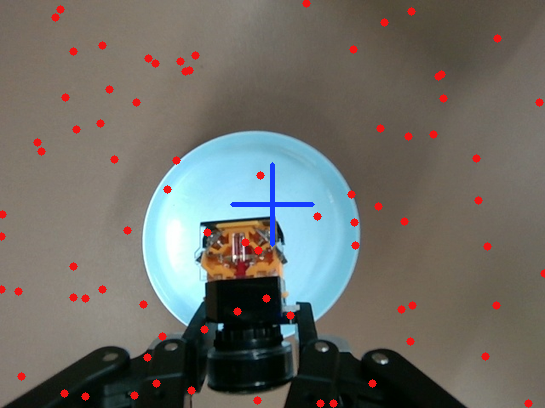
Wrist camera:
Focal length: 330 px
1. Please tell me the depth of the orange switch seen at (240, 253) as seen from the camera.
about 14.3 centimetres
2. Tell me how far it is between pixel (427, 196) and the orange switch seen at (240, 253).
about 25.3 centimetres
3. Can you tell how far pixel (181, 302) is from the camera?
about 28.1 centimetres
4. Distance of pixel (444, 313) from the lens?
about 35.3 centimetres
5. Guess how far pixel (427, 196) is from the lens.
about 33.0 centimetres
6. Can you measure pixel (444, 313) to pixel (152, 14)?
about 39.9 centimetres
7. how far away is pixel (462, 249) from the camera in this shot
about 34.7 centimetres
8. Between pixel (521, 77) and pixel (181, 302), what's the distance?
about 39.8 centimetres
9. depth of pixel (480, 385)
about 37.7 centimetres
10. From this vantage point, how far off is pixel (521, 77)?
about 33.4 centimetres
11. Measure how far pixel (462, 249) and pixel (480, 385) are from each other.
about 16.8 centimetres
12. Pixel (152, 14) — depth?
about 26.0 centimetres
